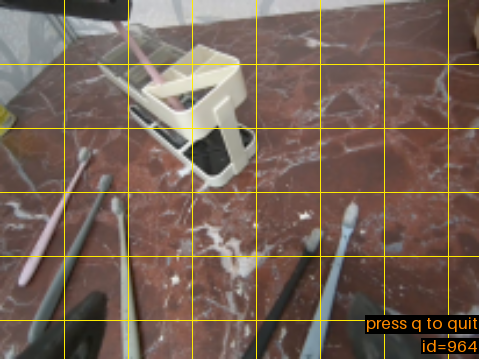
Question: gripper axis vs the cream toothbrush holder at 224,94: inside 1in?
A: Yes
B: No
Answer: B

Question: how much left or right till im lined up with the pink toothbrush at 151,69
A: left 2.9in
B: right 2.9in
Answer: A

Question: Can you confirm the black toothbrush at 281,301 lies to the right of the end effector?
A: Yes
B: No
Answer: A

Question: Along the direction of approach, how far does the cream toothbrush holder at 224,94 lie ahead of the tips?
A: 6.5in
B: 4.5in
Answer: A

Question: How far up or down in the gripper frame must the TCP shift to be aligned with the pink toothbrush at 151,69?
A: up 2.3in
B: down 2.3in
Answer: A

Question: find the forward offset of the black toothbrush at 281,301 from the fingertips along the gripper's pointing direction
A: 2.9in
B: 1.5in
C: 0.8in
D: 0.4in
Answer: A

